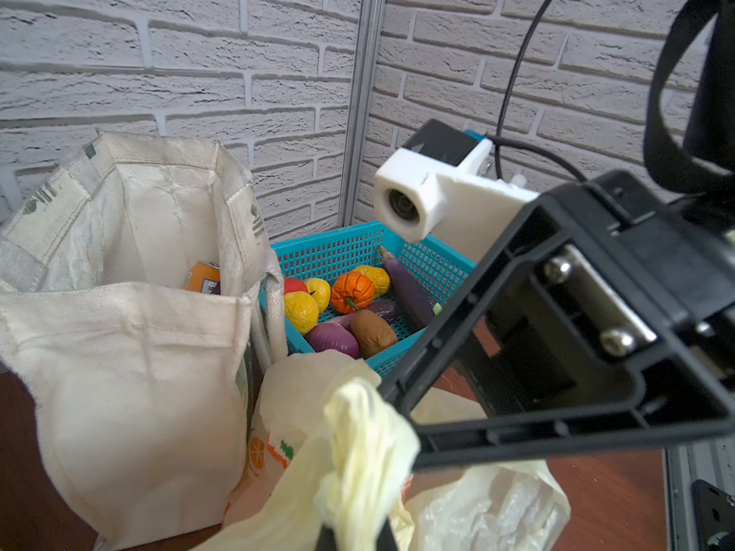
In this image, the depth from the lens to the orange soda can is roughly 0.43 m.
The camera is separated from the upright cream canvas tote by 0.21 m.
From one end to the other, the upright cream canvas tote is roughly 0.31 m.
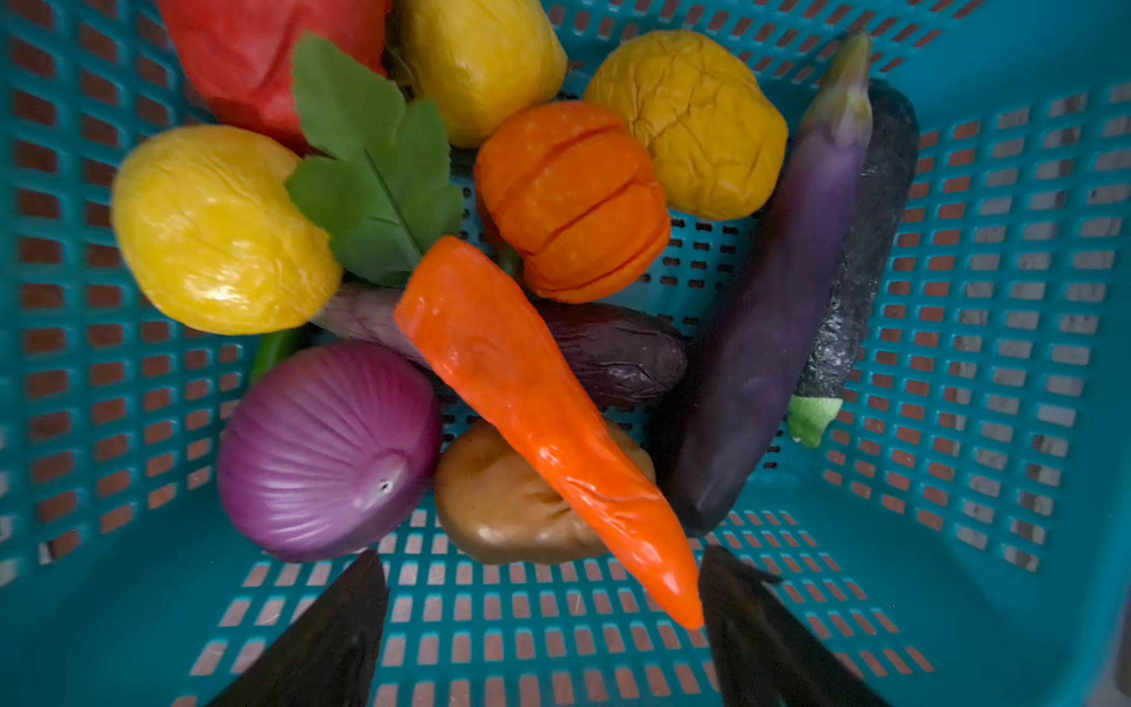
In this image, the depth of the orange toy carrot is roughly 0.11 m.
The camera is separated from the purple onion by 0.13 m.
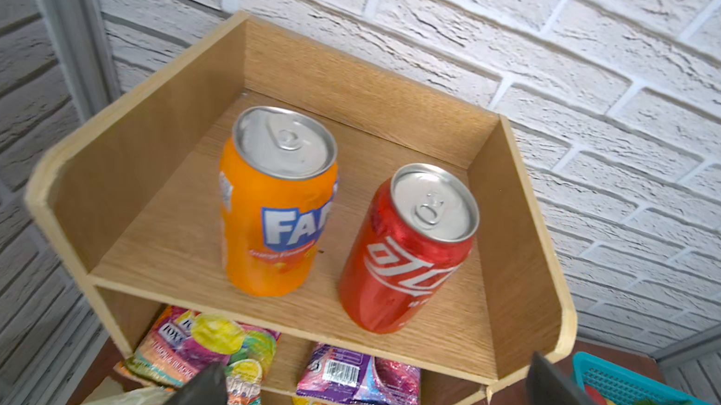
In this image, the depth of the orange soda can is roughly 0.16 m.
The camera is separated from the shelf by 0.26 m.
